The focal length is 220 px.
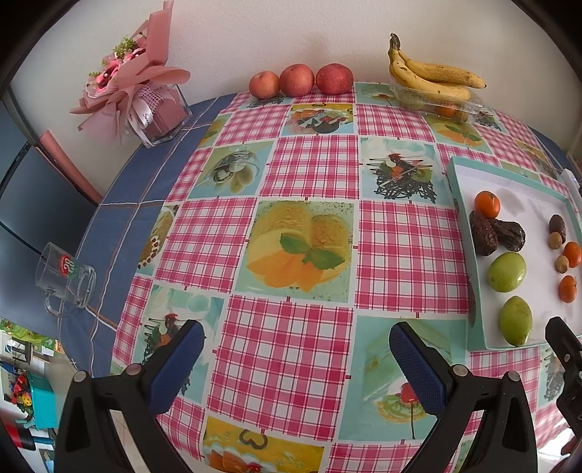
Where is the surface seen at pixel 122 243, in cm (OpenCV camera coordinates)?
(-29.7, -2.2, 30.0)

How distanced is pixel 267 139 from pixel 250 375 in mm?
331

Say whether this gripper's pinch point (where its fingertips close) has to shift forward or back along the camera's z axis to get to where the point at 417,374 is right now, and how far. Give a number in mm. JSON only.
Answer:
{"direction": "back", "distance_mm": 59}

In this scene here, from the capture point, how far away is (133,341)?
0.707 ft

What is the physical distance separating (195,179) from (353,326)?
31.2 centimetres

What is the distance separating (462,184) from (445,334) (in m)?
0.197

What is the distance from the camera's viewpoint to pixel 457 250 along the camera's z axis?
7.68 inches

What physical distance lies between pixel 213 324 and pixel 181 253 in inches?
4.19

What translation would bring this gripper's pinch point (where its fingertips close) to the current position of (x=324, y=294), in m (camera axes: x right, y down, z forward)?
(0.028, 0.001, 0.075)

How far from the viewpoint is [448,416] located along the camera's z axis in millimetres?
41

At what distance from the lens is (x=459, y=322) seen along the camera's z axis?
0.542ft

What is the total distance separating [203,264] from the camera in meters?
0.245

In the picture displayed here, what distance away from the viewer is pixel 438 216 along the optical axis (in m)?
0.216

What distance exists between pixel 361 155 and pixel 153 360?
30.9cm

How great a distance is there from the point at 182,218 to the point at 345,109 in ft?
1.075

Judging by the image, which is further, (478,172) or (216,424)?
(478,172)

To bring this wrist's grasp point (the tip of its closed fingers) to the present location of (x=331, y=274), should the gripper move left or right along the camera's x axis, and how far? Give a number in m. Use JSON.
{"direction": "right", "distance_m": 0.036}

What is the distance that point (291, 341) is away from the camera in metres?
0.191

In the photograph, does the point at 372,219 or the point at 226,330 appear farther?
the point at 372,219

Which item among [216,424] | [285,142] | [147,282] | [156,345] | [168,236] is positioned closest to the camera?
[216,424]

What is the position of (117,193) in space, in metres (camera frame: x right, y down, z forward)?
(-0.407, -0.144, 0.380)

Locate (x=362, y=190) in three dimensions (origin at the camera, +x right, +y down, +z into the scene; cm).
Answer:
(8.1, -7.8, 25.0)

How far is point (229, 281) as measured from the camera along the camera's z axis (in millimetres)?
230

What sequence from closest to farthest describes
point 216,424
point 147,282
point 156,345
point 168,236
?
point 216,424, point 156,345, point 147,282, point 168,236

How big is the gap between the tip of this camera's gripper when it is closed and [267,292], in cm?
9.0

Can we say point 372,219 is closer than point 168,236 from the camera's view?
Yes

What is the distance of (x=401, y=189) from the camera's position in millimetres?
241
